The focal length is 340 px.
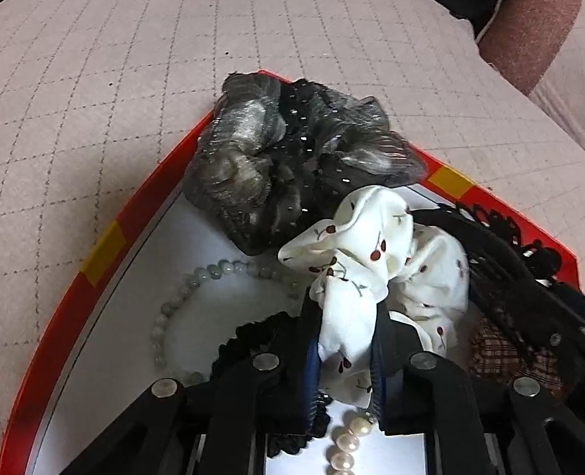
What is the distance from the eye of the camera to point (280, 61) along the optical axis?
0.23 metres

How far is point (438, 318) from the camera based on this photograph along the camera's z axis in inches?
4.68

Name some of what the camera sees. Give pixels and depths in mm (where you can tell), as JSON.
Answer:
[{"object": "white cherry-print fabric scrunchie", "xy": [376, 266], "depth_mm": 102}, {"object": "pale green bead bracelet", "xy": [183, 293]}, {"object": "grey-and-black sheer scrunchie", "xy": [284, 157], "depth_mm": 131}, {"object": "pink quilted cover", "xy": [132, 32], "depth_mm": 213}]

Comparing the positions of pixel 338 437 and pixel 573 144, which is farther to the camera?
pixel 573 144

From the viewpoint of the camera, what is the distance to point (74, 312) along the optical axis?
0.352ft

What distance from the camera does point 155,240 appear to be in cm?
14.6

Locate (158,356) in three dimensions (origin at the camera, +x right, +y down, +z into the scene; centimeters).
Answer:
(-5.6, 4.9, 12.3)

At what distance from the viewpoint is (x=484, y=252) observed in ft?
0.41

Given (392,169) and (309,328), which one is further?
(392,169)

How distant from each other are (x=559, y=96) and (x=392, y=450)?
51.7 centimetres

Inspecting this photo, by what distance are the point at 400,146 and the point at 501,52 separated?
1.370 ft

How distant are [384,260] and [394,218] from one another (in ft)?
0.05

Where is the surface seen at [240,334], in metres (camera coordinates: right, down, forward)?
(-0.021, 0.037, 0.123)

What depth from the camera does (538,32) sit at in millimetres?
311

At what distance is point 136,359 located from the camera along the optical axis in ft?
0.40

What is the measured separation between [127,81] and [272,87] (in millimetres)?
121

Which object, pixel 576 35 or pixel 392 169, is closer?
pixel 392 169

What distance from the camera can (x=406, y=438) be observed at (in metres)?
0.13
